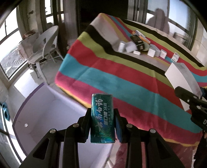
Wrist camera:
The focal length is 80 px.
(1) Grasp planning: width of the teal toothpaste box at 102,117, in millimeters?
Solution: About 27mm
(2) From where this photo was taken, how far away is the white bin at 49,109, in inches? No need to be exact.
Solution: About 11in
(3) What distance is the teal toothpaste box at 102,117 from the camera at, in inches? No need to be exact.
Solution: About 4in
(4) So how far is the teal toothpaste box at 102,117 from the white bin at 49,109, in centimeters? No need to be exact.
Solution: About 29cm
